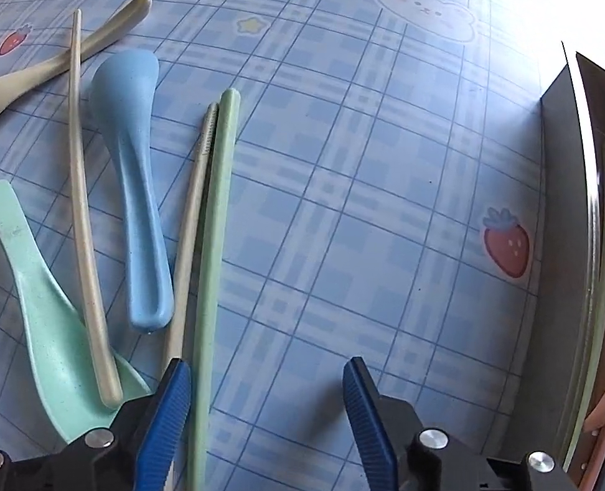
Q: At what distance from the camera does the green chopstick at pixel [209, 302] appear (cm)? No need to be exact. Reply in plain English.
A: Somewhere near 13 cm.
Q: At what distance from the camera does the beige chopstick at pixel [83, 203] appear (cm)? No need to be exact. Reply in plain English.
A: Somewhere near 14 cm.
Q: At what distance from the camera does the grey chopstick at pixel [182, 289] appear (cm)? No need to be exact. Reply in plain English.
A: Somewhere near 13 cm.
